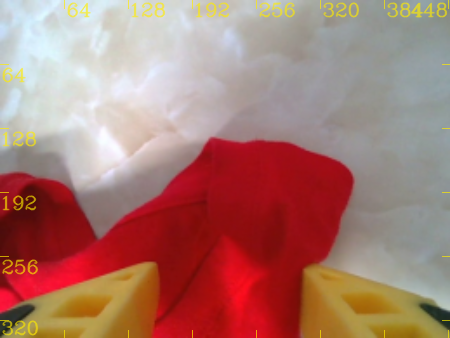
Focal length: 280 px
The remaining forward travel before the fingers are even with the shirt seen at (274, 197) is 0.013 m.
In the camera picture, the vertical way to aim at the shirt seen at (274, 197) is up.
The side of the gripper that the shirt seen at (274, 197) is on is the right.
